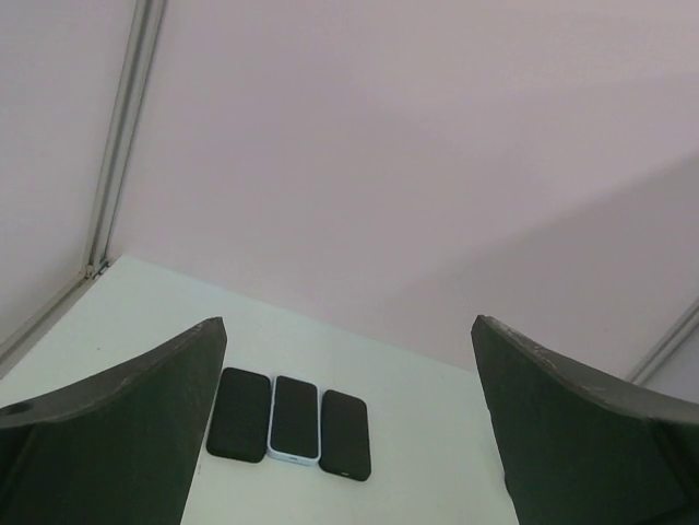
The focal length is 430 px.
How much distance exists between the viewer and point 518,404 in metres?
0.107

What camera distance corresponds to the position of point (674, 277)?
908 millimetres

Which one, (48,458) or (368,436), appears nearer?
(48,458)

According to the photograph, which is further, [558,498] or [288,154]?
[288,154]

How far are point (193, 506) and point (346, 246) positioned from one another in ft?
1.604

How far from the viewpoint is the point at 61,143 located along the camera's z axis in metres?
0.536

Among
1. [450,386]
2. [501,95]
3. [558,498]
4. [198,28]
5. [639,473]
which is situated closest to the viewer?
[639,473]

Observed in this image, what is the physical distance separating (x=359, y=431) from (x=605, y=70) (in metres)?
0.710

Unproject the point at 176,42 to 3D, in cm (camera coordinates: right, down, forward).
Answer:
(-26.7, -33.7, 63.7)

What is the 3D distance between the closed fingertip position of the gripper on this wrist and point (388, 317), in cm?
75.2

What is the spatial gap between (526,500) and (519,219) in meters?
0.778

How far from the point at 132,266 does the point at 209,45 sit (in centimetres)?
39.7

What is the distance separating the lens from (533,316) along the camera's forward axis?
92.3 centimetres

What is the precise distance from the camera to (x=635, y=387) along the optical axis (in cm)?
8.2

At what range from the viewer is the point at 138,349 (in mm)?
608

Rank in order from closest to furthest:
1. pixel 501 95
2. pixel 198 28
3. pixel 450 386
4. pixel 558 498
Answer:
pixel 558 498
pixel 198 28
pixel 501 95
pixel 450 386

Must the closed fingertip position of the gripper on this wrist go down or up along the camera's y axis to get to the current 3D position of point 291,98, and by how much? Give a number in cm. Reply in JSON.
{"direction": "up", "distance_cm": 28.7}

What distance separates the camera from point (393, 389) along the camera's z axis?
78.8 centimetres

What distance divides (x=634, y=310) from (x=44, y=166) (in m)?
1.108

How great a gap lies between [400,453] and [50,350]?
510 millimetres

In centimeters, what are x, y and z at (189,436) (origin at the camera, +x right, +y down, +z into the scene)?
(-4.5, 4.6, 11.5)

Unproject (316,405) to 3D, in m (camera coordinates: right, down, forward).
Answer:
(-0.057, 0.213, 0.653)

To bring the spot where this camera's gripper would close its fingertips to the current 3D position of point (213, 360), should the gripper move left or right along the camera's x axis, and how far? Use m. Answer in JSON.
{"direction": "left", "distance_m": 0.042}

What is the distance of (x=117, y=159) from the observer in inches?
27.08

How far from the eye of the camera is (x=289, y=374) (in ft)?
2.305

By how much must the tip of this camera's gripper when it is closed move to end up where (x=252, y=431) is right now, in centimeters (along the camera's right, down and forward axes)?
(-13.1, 20.1, 41.2)
